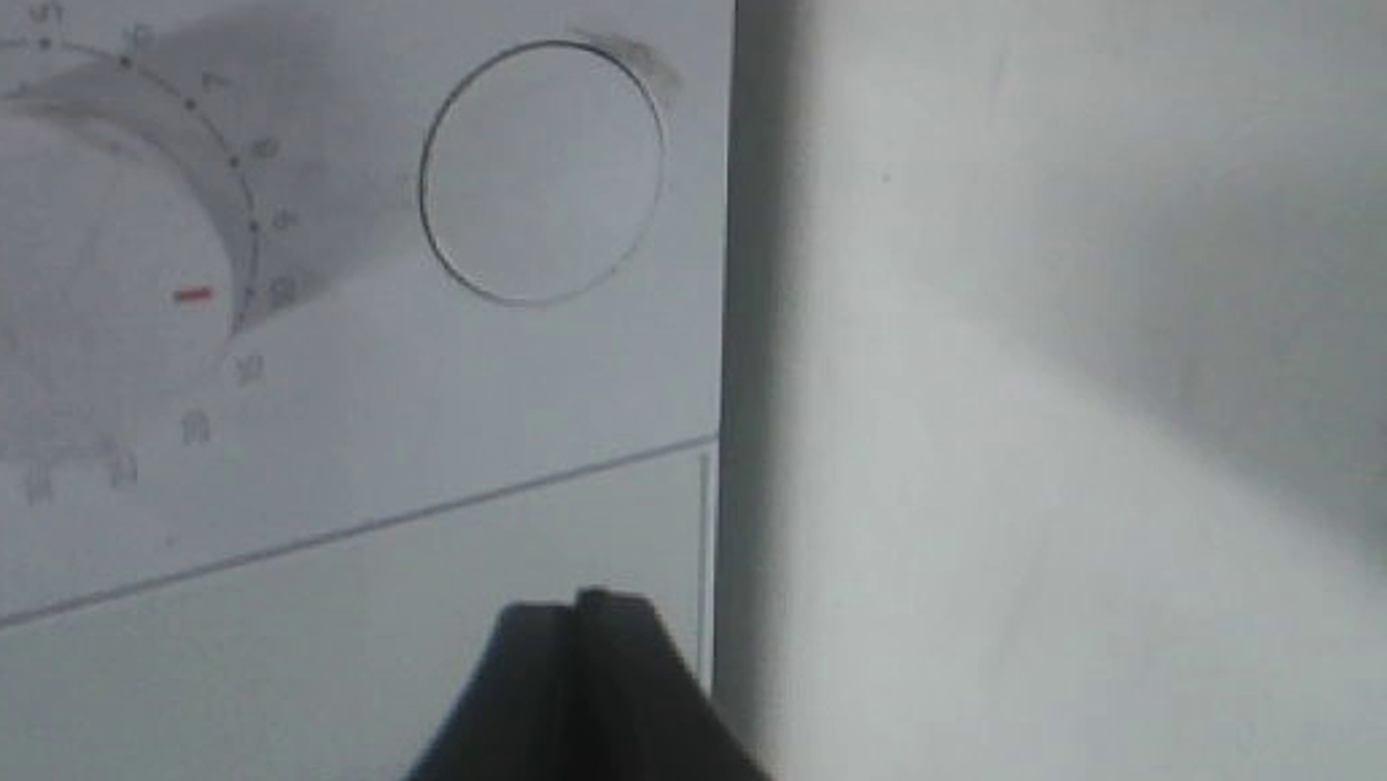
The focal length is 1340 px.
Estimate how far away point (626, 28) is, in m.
0.17
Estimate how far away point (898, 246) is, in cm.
18.2
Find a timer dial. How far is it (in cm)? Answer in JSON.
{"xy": [44, 278], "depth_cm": 13.9}
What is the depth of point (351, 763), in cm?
19.9
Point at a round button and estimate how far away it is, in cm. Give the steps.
Location: (545, 173)
Edges: (542, 41), (542, 305)
Apparent size = 305 - 41 = 264 px
True size ~ 3.5 cm
Depth = focal length * true size / apparent size = 1340 * 3.5 / 264 = 17.8 cm
